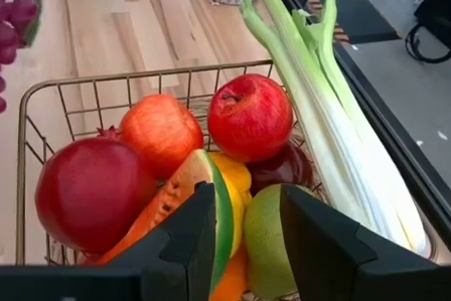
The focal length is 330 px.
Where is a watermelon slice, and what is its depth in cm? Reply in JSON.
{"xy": [197, 171], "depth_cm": 20.0}
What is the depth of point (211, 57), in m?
0.52
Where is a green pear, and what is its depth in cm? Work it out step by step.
Location: (271, 280)
Opposite edges: (258, 193), (274, 298)
Span in the image = sqrt((274 - 258)**2 + (298 - 193)**2) = 106 px
Physical span ~ 8.0 cm
Distance = focal length * physical span / span in the image = 330 * 8.0 / 106 = 24.9 cm
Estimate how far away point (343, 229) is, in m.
0.07
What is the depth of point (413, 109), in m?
1.78
